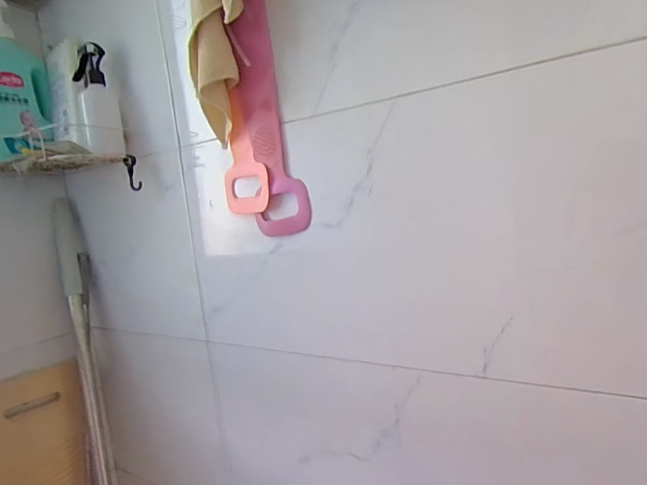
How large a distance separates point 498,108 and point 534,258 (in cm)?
14.4

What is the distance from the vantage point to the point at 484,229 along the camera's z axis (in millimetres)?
436

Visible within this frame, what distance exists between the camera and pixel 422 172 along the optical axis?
0.459 m

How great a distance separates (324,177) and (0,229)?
1.978 feet

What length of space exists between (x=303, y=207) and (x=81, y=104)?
15.12 inches

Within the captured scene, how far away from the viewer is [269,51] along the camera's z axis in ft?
1.729

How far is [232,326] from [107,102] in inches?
15.15

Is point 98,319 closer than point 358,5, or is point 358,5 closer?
point 358,5

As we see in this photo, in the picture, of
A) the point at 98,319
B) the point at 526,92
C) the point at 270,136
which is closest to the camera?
the point at 526,92

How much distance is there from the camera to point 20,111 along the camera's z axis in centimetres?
69.6

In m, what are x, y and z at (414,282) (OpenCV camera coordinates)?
(0.103, 0.045, 0.497)

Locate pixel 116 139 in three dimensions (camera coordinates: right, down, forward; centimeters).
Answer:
(-31.1, -15.5, 65.8)

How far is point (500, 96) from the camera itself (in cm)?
39.9

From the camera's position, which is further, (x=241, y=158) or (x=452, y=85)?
(x=241, y=158)

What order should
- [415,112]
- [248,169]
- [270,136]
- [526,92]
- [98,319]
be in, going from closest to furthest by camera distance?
1. [526,92]
2. [415,112]
3. [270,136]
4. [248,169]
5. [98,319]

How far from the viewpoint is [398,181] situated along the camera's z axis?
47.4cm

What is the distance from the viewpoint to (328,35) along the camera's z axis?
1.593 ft

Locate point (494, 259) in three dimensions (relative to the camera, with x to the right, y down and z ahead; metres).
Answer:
(0.170, 0.017, 0.436)

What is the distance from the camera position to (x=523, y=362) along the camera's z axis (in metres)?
0.436

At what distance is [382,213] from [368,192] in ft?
0.091

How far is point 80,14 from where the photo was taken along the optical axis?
2.251 ft

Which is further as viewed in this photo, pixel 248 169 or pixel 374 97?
pixel 248 169

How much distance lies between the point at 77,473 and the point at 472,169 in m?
0.908
